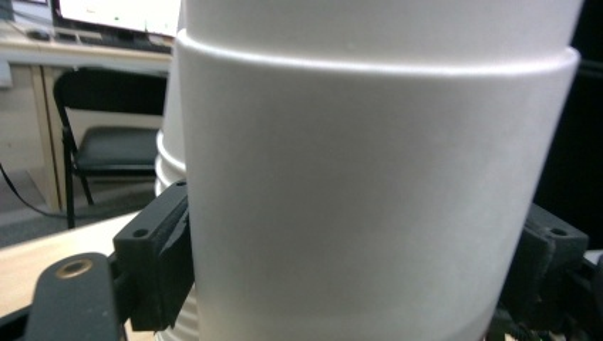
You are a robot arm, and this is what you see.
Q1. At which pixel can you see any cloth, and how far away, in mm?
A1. No cloth in view, so I can't say.

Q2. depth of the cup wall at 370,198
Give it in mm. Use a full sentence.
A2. The distance between the camera and the cup wall at 370,198 comes out to 45 mm.

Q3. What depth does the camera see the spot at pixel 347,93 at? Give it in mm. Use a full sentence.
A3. The distance between the camera and the spot at pixel 347,93 comes out to 40 mm.

